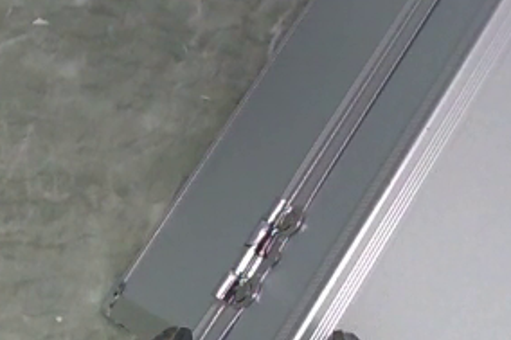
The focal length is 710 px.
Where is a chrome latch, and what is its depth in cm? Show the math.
Location: (240, 288)
Opposite edges: (228, 305), (292, 205)
Size in pixels = √((292 − 228)² + (305 − 205)²) = 119 px
Real size ≈ 2.9 cm
Depth = focal length × real size ÷ size in pixels = 710 × 2.9 ÷ 119 = 17.3 cm
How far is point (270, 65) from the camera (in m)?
0.295
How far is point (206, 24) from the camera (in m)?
0.297
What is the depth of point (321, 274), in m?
0.152
